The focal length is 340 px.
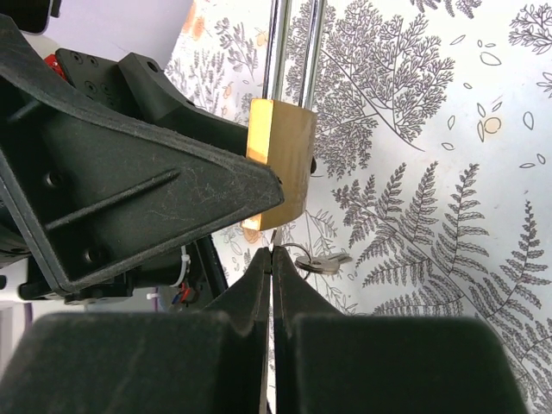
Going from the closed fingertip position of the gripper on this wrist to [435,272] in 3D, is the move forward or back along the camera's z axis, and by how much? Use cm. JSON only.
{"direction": "forward", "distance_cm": 2.5}

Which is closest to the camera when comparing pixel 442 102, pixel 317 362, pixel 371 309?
pixel 317 362

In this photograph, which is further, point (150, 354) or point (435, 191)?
point (435, 191)

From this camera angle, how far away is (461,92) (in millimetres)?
169

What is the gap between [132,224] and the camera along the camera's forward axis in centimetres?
12.2

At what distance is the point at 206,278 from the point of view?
1.124ft

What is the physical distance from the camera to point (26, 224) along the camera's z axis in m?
0.113

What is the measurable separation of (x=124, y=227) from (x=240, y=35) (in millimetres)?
270

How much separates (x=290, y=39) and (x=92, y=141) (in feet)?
0.669

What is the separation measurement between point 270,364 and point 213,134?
0.432 ft

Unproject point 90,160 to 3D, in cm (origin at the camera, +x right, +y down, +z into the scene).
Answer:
(-6.6, -1.8, 12.0)

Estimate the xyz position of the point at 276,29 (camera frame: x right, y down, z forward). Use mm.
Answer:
(0, -59, 109)

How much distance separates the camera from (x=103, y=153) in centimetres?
11.8

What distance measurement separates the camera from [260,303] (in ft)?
0.279

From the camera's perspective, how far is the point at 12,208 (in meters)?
0.113

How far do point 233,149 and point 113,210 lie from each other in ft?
0.242

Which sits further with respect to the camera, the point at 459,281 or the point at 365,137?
the point at 365,137

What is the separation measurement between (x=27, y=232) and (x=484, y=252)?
0.188m

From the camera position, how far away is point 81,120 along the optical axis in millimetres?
116

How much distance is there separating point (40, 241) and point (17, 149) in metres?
0.032

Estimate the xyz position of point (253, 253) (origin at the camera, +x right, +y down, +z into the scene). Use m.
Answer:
(-0.020, 0.037, 0.295)

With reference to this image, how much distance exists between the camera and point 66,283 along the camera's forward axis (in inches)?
4.51

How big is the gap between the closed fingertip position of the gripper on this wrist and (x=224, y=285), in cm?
19.5

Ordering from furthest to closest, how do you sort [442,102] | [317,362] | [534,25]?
[442,102], [534,25], [317,362]

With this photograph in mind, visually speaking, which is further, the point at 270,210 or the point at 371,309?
the point at 371,309

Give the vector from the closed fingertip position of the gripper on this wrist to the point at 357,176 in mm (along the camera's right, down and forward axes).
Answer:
(53, -41, 65)

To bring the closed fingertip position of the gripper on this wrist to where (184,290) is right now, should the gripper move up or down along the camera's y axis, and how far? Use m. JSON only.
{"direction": "down", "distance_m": 0.069}
